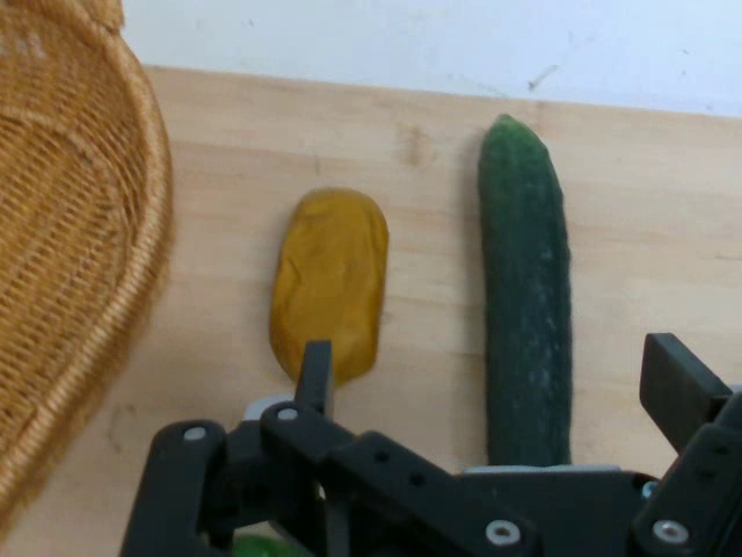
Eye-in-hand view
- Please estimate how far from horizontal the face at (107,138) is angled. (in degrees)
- 21°
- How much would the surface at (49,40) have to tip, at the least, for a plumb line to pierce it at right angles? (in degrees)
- 68°
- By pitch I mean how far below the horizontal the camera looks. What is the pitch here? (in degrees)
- 72°
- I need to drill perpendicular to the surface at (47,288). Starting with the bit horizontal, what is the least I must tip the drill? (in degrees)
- 89°
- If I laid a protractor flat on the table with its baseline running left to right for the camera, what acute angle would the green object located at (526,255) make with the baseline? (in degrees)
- 89°
